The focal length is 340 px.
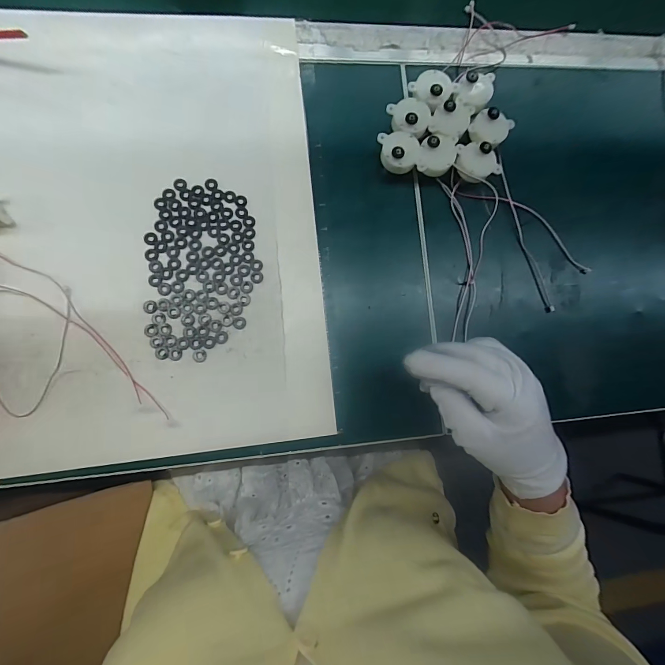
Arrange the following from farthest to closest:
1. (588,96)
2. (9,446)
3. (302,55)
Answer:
(588,96) > (302,55) > (9,446)

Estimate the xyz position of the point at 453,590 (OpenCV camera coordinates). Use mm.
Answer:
(73, 155, 206)

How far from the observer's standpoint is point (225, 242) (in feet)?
0.953

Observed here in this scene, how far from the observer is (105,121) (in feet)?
0.954

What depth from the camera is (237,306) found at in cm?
28.6

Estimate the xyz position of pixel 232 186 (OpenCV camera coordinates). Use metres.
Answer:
(-0.086, -0.126, 0.296)

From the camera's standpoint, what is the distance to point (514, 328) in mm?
311

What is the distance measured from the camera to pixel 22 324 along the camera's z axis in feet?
0.867

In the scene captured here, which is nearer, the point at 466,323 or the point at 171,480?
the point at 466,323

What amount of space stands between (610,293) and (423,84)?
0.828 ft

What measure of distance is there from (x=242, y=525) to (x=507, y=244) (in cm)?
34.1

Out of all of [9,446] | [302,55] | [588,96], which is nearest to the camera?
[9,446]

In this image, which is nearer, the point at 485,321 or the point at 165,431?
the point at 165,431

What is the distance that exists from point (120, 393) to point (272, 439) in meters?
0.121

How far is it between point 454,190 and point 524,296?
11.6 centimetres

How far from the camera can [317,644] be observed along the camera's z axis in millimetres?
188

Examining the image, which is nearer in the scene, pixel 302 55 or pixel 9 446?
pixel 9 446

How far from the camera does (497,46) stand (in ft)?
1.112

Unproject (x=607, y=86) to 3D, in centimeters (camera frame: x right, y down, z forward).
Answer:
(27.8, -25.0, 34.8)

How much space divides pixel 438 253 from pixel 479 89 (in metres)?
0.146

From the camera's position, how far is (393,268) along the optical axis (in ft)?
1.012

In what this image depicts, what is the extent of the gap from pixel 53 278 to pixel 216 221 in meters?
0.133

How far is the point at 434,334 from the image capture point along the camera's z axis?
0.993 feet
